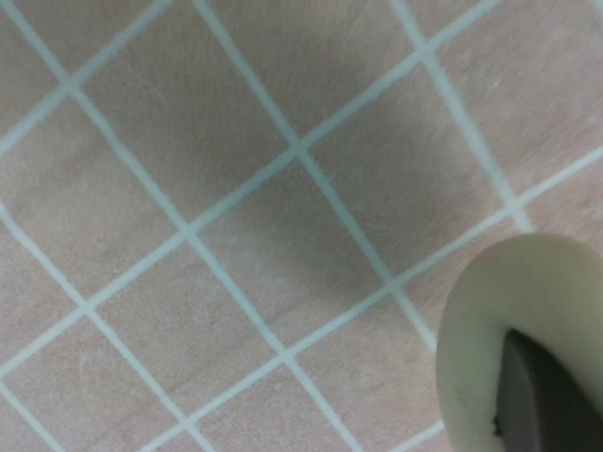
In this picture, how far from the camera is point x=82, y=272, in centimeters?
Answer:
17.6 centimeters.
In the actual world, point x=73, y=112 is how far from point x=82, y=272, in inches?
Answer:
1.9 inches.
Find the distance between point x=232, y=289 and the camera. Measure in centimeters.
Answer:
17.4 centimeters.
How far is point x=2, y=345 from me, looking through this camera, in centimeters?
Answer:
18.5 centimeters.
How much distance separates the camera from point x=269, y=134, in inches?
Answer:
6.3 inches.
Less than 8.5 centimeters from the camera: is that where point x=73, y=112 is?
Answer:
No.
